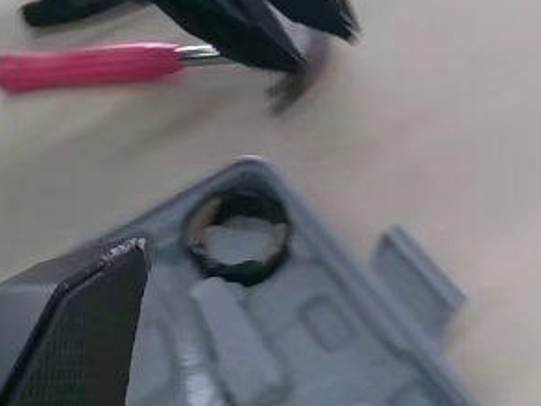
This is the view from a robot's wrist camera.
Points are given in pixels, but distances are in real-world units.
The Euclidean distance from the spot at pixel (76, 32) to the spot at pixel (501, 268) measures 11 inches.
Looking through the camera, the spot at pixel (362, 174) is about 12 inches away.
In camera coordinates, the spot at pixel (490, 128) has a depth of 12 inches.
The distance between the lens and the spot at pixel (501, 268) is 11 inches.
